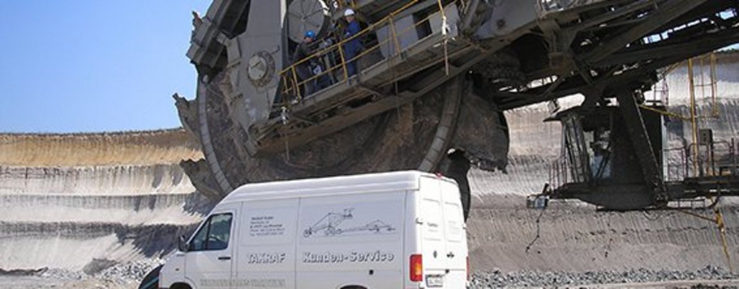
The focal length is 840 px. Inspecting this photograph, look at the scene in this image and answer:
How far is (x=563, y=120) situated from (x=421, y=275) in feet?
41.1

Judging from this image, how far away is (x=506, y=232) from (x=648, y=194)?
1151 cm

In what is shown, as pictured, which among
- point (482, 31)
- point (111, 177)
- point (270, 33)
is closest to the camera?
point (482, 31)

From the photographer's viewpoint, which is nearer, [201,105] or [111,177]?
[201,105]

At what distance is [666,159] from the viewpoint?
19422 mm

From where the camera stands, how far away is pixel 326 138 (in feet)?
56.8

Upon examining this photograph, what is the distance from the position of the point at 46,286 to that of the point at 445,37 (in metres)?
14.4

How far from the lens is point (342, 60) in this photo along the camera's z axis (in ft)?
49.5

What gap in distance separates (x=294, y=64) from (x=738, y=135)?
26.4 meters

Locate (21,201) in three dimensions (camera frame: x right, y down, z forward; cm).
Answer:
(-1837, 302, 4453)

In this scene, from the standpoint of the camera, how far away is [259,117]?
54.0 ft

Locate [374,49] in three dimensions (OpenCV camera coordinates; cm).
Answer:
(9, -169, 1506)

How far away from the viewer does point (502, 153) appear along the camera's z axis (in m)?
15.7

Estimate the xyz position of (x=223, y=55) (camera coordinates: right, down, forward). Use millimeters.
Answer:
(-3238, -1964, 18688)

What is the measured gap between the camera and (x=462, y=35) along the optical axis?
13484 millimetres

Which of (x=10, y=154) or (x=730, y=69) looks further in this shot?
(x=10, y=154)

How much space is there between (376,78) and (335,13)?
1663 millimetres

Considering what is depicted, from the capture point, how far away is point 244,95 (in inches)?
661

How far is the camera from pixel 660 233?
2947 cm

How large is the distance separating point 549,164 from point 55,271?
21.2m

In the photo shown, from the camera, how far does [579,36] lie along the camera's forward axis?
50.1 ft

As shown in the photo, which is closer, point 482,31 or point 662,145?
point 482,31

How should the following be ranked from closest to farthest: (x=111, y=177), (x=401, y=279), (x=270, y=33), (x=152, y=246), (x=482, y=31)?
1. (x=401, y=279)
2. (x=482, y=31)
3. (x=270, y=33)
4. (x=152, y=246)
5. (x=111, y=177)
